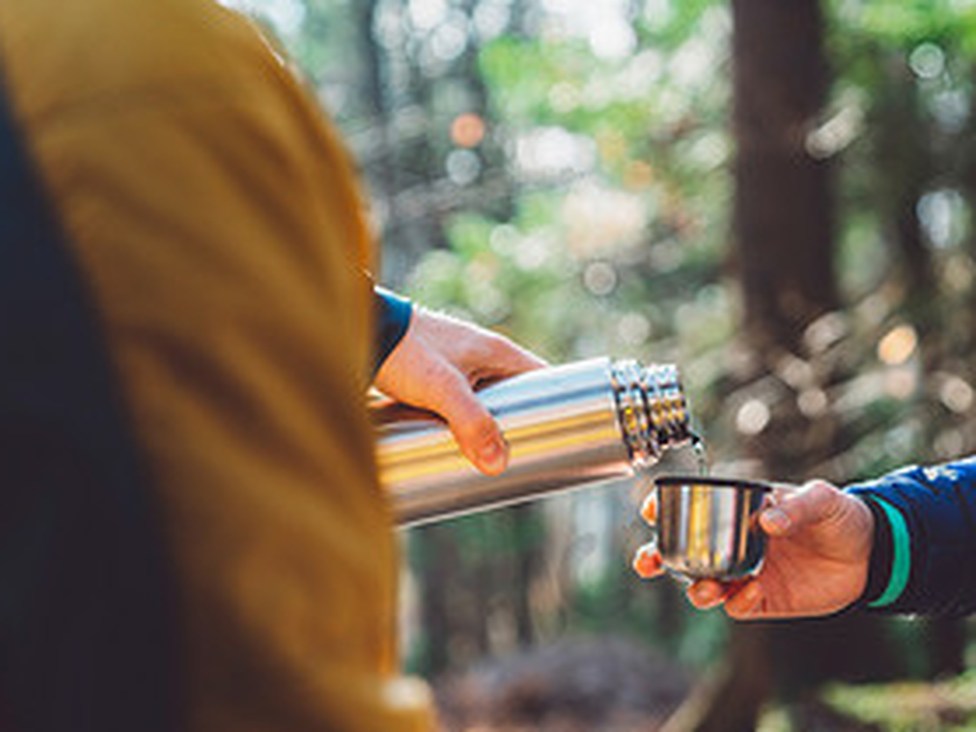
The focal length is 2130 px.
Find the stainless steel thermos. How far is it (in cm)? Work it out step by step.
Pixel: (536, 436)
Opposite edges: (383, 478), (683, 401)
Apparent size = √((683 − 383)² + (478 − 401)²) = 310 px
True size ≈ 19.7 cm
Distance from the camera = focal length × true size ÷ apparent size = 2130 × 19.7 ÷ 310 = 135.4 cm
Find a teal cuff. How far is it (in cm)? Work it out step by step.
Pixel: (897, 558)
Opposite edges: (890, 604), (897, 509)
Apparent size = √((897 − 890)² + (604 − 509)²) = 95 px
True size ≈ 6.8 cm
Distance from the camera = focal length × true size ÷ apparent size = 2130 × 6.8 ÷ 95 = 152.5 cm
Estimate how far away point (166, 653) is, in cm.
90.9
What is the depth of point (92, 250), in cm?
91.9
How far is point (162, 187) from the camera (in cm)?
93.1
